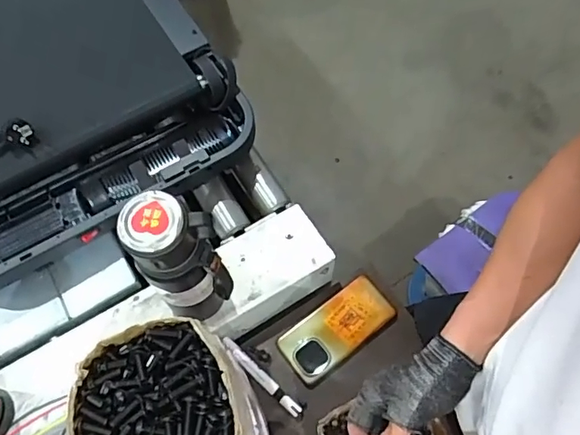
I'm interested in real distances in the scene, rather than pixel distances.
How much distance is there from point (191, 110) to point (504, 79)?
1.451m

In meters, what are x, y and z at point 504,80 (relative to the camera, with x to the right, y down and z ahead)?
(0.783, -0.498, 1.819)

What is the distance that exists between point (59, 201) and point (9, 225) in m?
0.072

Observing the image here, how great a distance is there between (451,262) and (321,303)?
1.740 ft

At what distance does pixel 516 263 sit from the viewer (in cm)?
47.9

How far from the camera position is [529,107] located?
5.756ft

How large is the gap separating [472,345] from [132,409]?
12.39 inches

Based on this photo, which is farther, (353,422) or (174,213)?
(353,422)

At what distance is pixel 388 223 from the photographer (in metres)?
1.549

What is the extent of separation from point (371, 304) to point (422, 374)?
0.795ft

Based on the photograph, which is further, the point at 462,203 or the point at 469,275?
the point at 462,203

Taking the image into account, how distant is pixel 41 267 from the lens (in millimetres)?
679

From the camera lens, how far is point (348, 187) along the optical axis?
158.1cm

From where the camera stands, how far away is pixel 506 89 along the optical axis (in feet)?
5.872

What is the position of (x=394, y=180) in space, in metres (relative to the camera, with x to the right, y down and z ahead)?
(0.333, -0.118, 1.597)

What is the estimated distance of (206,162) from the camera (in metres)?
0.691

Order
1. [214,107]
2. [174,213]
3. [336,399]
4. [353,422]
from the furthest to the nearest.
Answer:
1. [214,107]
2. [336,399]
3. [353,422]
4. [174,213]

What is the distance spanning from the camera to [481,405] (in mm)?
513

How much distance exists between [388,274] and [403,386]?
100.3cm

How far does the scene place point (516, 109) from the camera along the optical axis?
5.712ft

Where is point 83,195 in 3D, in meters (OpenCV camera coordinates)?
(-0.293, -0.031, 0.709)

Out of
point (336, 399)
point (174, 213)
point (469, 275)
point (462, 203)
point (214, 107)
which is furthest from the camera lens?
point (462, 203)

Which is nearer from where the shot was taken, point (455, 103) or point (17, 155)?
point (17, 155)
